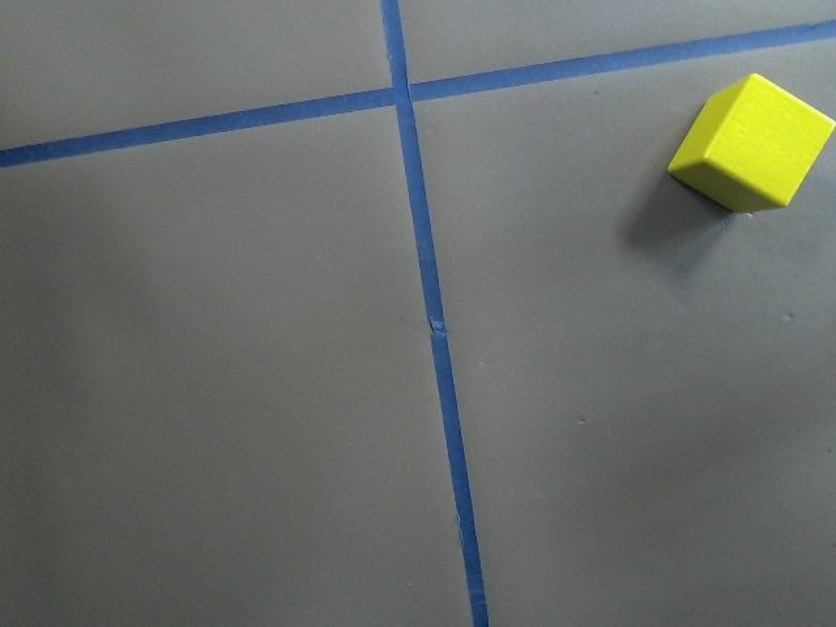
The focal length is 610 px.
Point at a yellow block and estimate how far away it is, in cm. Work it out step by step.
Location: (750, 149)
Edge pixels: (699, 114), (803, 178)
Span in the image = sqrt((803 - 699)^2 + (178 - 114)^2) = 122 px
True span ≈ 6.5 cm
Depth = focal length * true span / span in the image = 610 * 6.5 / 122 = 32.5 cm
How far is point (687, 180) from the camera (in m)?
0.339
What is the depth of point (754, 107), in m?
0.298
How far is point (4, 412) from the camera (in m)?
0.361
